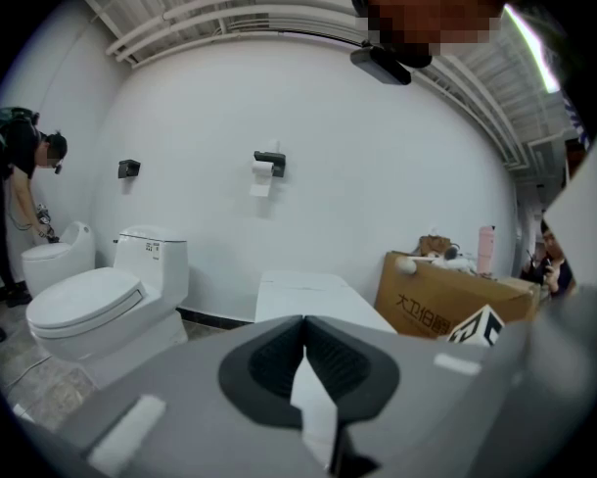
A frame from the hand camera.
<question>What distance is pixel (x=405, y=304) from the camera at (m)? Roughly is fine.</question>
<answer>0.64</answer>
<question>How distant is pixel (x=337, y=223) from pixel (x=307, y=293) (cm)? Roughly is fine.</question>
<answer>50</answer>
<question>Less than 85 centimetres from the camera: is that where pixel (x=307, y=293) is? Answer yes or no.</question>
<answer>yes</answer>
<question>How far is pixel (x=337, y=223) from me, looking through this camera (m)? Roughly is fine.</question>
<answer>0.88</answer>
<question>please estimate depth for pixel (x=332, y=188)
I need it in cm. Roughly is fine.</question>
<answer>87</answer>
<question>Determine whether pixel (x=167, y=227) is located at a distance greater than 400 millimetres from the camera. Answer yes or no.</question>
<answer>yes</answer>
